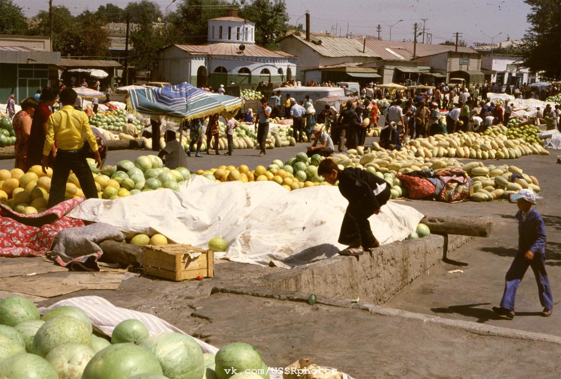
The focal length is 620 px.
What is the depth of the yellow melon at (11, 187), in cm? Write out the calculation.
Endpoints: (17, 179), (5, 192)
Actual span: about 23.9 cm
Span in pixels = sqrt((17 - 5)^2 + (192 - 179)^2) = 18 px
Distance = focal length * actual span / span in pixels = 620 * 23.9 / 18 = 823.2 cm
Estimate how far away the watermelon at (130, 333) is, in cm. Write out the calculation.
Endpoints: (112, 333), (149, 333)
Actual span: about 19.1 cm
Span in pixels = 149 - 112 = 37 px
Distance = focal length * actual span / span in pixels = 620 * 19.1 / 37 = 320.1 cm
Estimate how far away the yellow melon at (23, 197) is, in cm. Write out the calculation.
Endpoints: (13, 197), (30, 197)
Actual span: about 22.1 cm
Span in pixels = 30 - 13 = 17 px
Distance = focal length * actual span / span in pixels = 620 * 22.1 / 17 = 806.0 cm
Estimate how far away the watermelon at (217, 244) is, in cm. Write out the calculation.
Endpoints: (207, 244), (227, 244)
Actual span: about 23.6 cm
Span in pixels = 227 - 207 = 20 px
Distance = focal length * actual span / span in pixels = 620 * 23.6 / 20 = 731.6 cm
